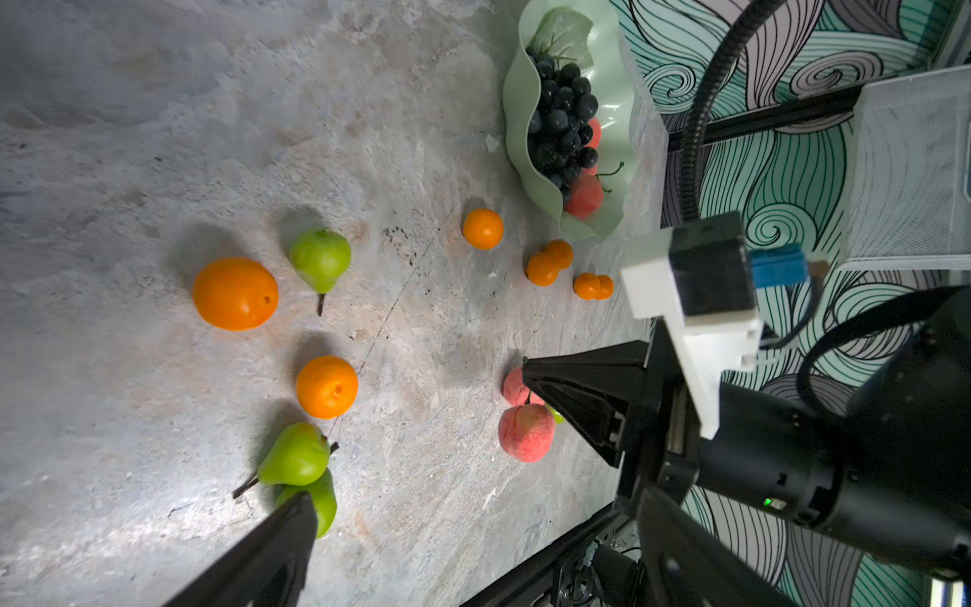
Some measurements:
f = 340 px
the depth move for the green pear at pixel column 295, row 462 to reach the pale green fruit bowl at pixel column 612, row 87, relative to the camera, is farther
For the green pear to get to the pale green fruit bowl at pixel column 612, row 87, it must be dragged across the image to the right.
The vertical direction in the picture that takes the pale green fruit bowl at pixel column 612, row 87 to the orange at pixel column 234, row 292 is down.
Carrying the orange at pixel column 234, row 292 to the pale green fruit bowl at pixel column 612, row 87 means a horizontal move to the right in the frame.
The way the orange at pixel column 234, row 292 must go, vertically in the frame, to land at the green pear is down.
